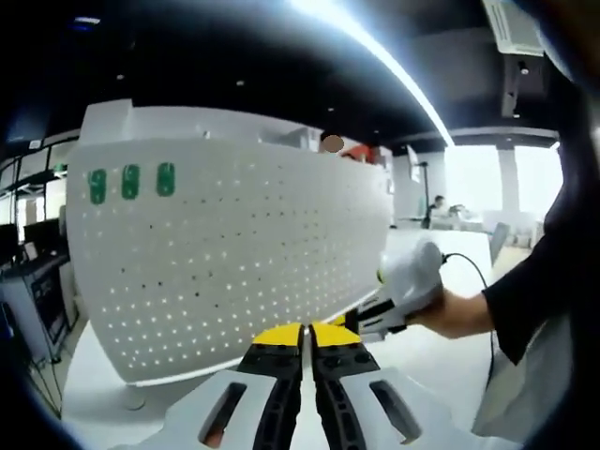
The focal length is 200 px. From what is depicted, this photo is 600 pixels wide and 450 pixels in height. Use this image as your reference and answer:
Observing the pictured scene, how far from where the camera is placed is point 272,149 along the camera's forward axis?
0.307 metres

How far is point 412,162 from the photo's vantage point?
1.798m

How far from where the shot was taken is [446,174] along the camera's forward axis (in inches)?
163.83

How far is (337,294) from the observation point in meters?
0.445

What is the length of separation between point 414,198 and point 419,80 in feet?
10.200

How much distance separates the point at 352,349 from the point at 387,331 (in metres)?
0.169

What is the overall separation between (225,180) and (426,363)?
444 mm

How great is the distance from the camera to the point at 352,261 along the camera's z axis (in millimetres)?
466

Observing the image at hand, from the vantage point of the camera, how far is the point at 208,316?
0.256 m

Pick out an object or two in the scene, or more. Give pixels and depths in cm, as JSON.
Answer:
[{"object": "white perforated mounting plate", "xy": [234, 244], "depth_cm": 28.1}]

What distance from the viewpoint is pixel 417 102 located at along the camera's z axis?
267.4 cm

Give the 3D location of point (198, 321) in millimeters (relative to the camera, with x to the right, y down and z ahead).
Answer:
(-158, 138, 246)

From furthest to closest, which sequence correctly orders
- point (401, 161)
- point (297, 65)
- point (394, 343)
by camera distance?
point (401, 161) > point (297, 65) > point (394, 343)

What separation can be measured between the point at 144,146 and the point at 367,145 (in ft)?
16.560

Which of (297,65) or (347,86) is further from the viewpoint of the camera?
(347,86)

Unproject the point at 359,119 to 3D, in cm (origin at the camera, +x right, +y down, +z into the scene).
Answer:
(105.6, -207.1, 327.3)

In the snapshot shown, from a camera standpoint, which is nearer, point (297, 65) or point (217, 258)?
point (217, 258)

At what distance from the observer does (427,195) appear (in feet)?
6.265
